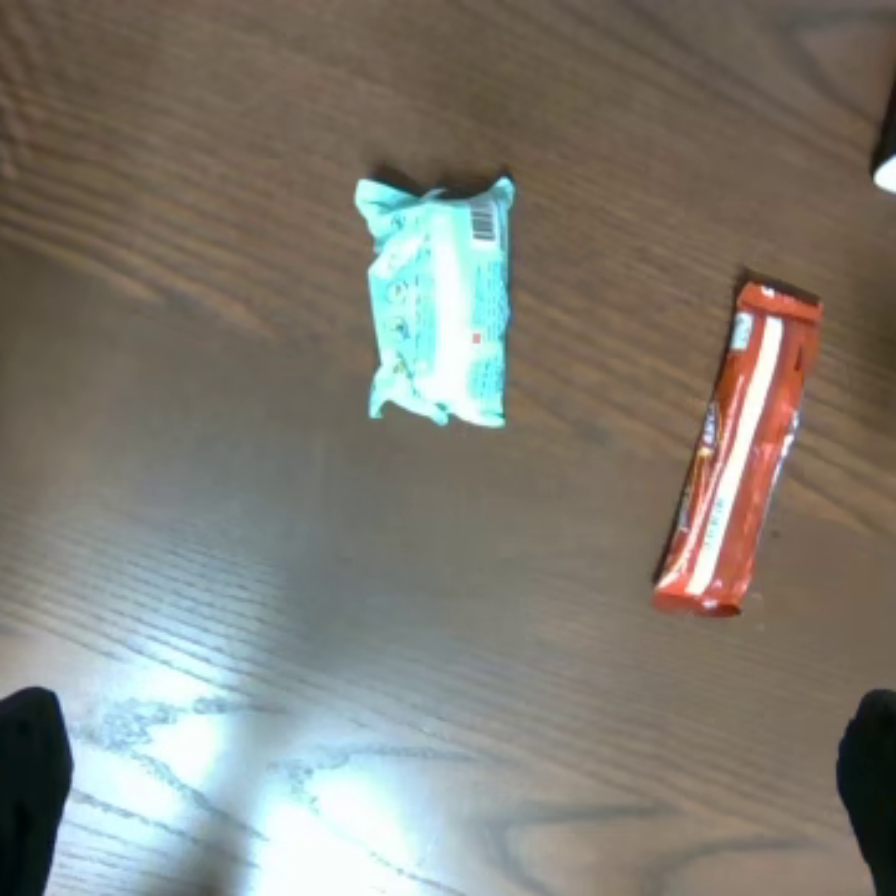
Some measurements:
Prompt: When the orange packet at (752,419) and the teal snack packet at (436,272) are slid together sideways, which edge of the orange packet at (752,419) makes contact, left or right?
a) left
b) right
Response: a

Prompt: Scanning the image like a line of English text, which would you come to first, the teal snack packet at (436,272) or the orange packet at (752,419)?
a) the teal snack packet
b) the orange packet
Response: a

